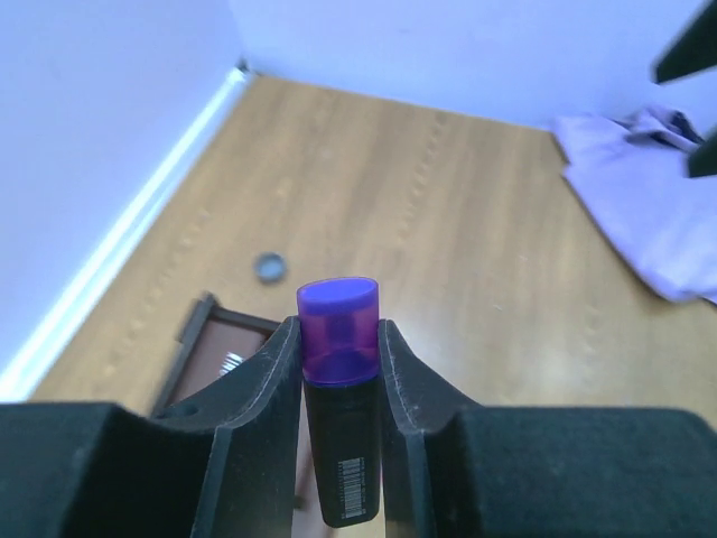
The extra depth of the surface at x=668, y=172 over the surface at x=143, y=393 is 3 inches.
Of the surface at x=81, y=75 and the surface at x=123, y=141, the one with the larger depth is the surface at x=123, y=141.
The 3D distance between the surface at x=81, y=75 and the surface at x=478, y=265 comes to 18 inches.
